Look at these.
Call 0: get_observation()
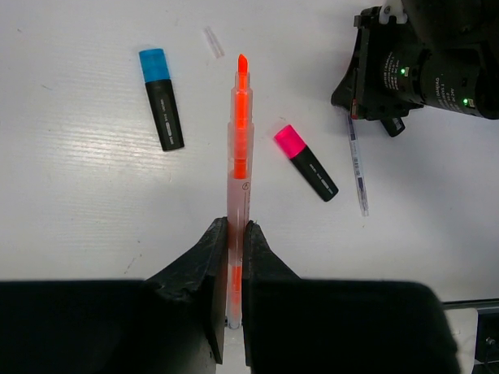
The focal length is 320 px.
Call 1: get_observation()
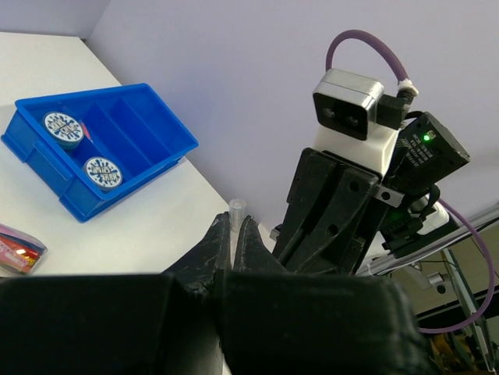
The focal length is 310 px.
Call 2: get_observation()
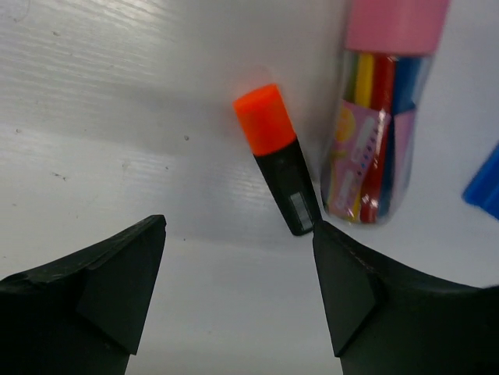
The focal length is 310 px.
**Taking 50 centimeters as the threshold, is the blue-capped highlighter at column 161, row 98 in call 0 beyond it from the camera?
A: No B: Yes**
A

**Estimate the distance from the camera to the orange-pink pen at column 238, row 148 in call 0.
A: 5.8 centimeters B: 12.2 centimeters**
B

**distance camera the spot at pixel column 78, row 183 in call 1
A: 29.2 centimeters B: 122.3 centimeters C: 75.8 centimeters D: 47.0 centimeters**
D

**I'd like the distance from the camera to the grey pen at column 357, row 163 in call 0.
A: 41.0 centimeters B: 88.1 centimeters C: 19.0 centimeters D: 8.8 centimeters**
A

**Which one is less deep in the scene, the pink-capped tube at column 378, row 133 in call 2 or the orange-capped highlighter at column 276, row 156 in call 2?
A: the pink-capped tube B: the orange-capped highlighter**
A

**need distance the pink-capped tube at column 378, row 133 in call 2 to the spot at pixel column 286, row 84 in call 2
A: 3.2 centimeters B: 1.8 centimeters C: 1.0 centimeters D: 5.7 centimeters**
D

